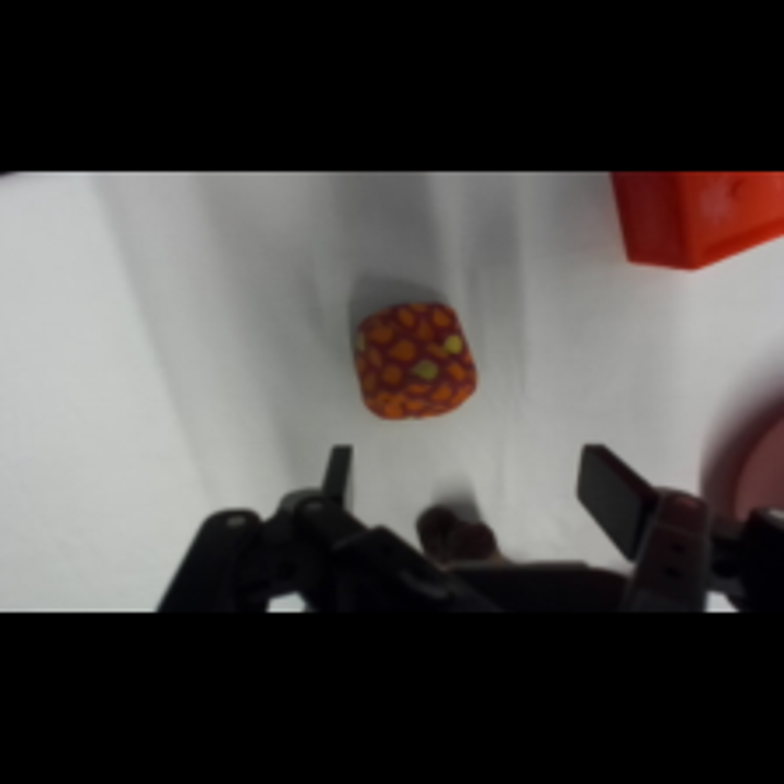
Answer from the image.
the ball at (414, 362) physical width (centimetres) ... 6
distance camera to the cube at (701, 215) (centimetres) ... 19
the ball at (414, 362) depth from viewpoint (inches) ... 8
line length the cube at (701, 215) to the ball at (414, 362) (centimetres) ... 14
